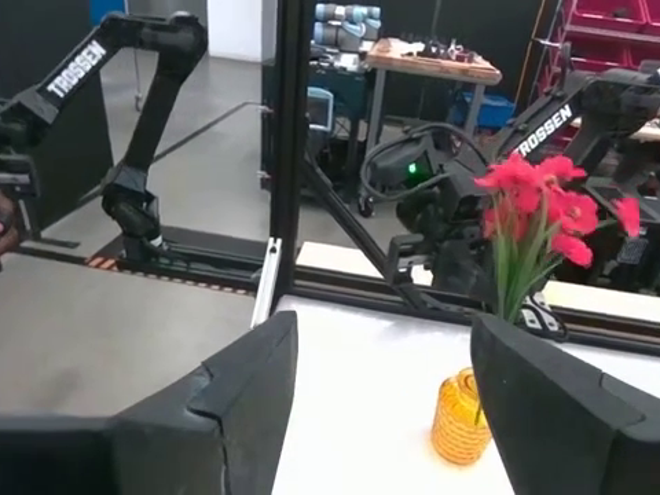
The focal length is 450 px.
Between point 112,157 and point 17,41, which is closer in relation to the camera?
point 17,41

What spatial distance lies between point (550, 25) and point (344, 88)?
8.177 ft

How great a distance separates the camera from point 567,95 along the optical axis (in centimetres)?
53.5

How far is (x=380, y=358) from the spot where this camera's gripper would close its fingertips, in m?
0.533

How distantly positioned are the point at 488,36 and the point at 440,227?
417.1 centimetres

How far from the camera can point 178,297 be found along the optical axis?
205.1 cm

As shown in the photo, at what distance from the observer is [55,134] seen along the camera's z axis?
7.973 ft

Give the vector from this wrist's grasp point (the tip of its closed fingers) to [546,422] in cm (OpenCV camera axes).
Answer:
(2.1, 1.0, -3.8)

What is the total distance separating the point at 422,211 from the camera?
49.8 cm

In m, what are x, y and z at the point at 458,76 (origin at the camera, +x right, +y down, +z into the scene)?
(0.718, -0.952, 2.436)

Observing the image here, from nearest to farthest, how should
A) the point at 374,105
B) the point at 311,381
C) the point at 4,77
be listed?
the point at 311,381 → the point at 4,77 → the point at 374,105

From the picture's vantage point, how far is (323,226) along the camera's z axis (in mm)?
2738

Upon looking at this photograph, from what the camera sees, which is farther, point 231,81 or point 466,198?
point 231,81

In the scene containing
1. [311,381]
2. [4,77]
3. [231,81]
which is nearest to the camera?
[311,381]

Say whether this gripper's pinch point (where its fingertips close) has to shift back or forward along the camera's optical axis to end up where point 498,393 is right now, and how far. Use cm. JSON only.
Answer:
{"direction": "back", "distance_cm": 2.1}

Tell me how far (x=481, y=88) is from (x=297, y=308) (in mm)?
2207

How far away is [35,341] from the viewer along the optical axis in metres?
1.745

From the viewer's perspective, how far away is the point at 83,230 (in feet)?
8.157

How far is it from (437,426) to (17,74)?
2.477m

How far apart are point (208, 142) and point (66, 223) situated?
5.331 feet

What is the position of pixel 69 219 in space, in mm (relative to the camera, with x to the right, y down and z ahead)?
(-1491, -161, 2574)

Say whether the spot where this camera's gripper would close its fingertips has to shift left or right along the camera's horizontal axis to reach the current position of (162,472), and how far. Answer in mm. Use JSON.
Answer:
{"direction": "left", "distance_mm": 30}

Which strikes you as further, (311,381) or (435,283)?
(311,381)

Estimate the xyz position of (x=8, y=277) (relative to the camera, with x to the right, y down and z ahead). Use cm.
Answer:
(-147.9, 13.7, 207.3)

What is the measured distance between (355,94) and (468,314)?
2.102 m

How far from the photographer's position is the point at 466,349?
25.59 inches

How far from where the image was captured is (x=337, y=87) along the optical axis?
8.329 ft
